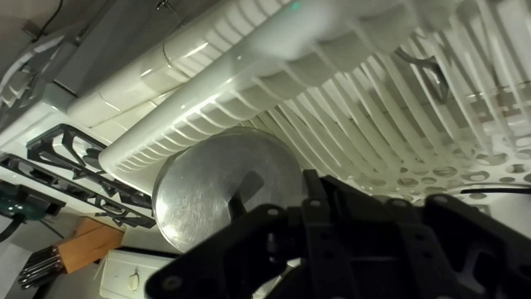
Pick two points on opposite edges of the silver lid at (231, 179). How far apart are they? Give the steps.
Real size ≈ 15.0 cm
Opposite edges: (153, 212), (293, 154)
Size in pixels = √((293 − 153)² + (212 − 154)²) = 152 px
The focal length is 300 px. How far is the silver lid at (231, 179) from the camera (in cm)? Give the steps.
Depth = focal length × real size ÷ size in pixels = 300 × 15.0 ÷ 152 = 29.6 cm
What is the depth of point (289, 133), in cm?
32.4
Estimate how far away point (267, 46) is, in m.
0.117
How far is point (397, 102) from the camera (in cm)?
26.5
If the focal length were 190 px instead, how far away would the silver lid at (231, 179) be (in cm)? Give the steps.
Depth = focal length × real size ÷ size in pixels = 190 × 15.0 ÷ 152 = 18.8 cm
